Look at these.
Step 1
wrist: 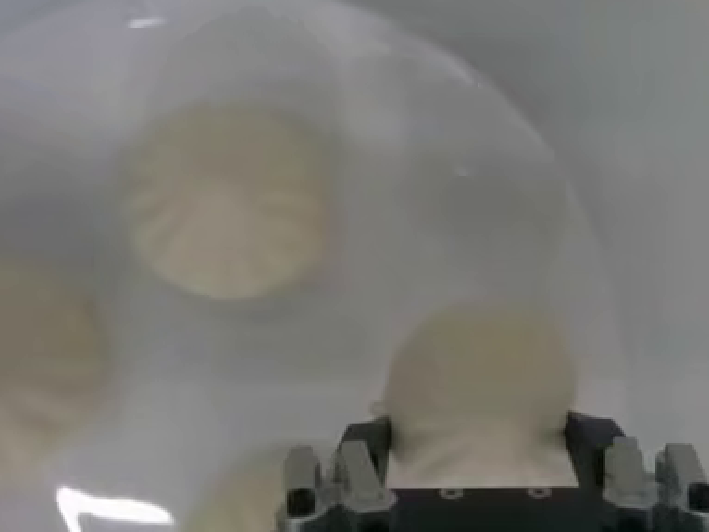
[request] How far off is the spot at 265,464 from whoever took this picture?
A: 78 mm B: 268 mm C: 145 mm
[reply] B
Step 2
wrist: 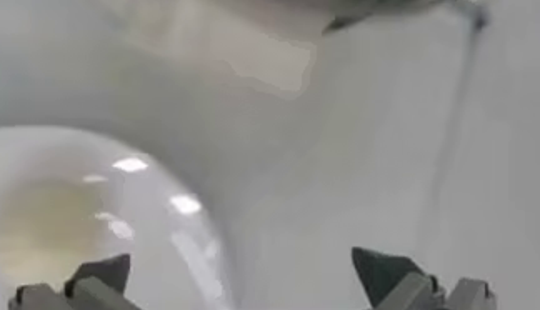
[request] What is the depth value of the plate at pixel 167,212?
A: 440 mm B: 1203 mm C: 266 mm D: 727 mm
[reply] A
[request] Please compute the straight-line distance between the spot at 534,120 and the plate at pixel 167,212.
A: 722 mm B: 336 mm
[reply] B
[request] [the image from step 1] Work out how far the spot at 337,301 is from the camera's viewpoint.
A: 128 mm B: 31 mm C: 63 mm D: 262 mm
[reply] D
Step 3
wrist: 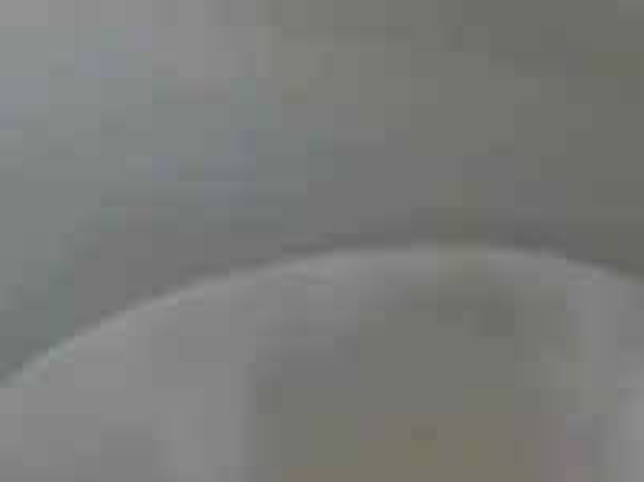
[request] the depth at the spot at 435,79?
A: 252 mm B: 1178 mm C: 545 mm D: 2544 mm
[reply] A
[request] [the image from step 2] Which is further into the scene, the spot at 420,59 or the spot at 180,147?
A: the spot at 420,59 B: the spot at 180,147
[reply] A
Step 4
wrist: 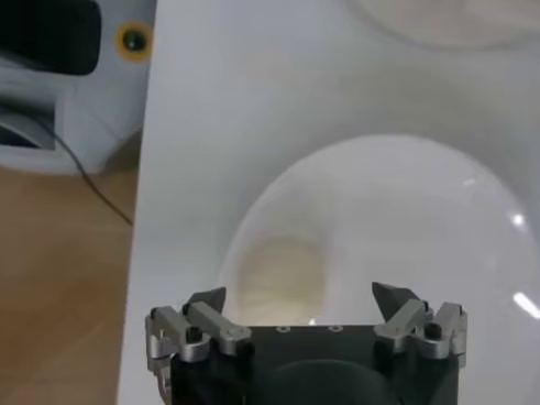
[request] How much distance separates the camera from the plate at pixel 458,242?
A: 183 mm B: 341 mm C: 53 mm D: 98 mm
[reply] B
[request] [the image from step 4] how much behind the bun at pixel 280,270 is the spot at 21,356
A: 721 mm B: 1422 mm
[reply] A
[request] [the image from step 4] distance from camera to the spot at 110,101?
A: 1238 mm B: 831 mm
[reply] B
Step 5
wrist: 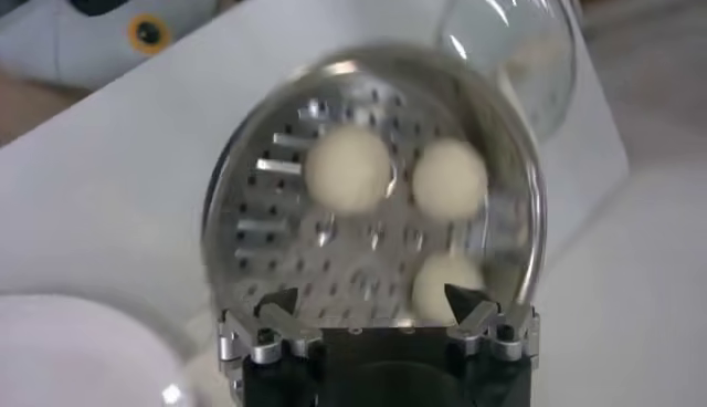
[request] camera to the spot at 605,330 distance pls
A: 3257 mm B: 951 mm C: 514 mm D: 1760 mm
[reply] C
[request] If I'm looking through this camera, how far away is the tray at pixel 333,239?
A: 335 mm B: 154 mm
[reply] A
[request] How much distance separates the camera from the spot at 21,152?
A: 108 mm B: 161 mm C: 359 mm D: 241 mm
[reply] C
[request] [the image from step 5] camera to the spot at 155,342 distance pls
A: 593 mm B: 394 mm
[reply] B
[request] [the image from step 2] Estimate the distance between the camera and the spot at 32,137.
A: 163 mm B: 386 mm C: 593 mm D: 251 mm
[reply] B
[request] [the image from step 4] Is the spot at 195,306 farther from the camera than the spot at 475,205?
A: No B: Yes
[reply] A
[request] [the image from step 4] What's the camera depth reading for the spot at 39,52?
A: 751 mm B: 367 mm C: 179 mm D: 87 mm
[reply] A
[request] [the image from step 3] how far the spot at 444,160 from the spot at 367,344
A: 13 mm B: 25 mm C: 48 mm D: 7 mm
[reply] C
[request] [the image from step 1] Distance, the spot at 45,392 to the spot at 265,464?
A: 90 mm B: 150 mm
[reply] A
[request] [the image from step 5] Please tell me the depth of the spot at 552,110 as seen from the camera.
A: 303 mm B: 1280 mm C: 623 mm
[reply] C
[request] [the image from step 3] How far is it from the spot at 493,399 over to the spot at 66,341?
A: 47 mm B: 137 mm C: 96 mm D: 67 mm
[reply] C
